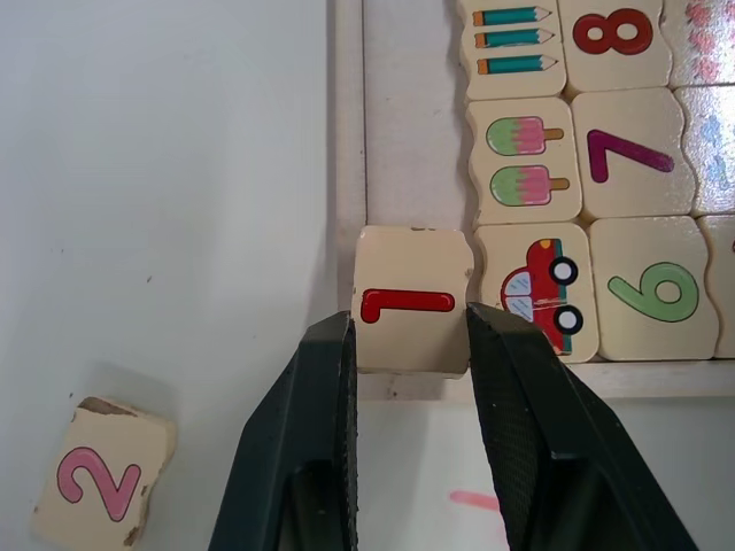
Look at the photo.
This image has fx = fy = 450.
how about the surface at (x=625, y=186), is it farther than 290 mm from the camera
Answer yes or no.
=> No
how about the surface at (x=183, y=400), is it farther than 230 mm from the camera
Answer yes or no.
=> No
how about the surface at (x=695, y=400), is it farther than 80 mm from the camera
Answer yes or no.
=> Yes
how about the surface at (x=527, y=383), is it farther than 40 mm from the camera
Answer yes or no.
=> Yes
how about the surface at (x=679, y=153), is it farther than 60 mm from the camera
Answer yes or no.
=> Yes
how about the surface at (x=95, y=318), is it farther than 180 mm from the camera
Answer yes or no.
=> No
